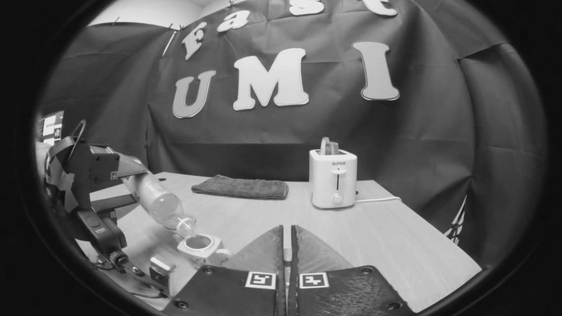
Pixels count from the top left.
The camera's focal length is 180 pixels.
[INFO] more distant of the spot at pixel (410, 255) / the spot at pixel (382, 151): the spot at pixel (382, 151)
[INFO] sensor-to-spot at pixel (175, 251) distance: 252 mm
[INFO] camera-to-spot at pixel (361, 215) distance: 415 mm
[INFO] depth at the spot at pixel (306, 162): 734 mm
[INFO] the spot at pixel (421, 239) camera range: 234 mm
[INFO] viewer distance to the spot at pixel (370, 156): 659 mm
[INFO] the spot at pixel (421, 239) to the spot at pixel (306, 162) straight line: 566 mm
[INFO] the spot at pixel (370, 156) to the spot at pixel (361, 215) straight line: 347 mm
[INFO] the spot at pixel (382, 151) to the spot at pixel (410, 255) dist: 532 mm
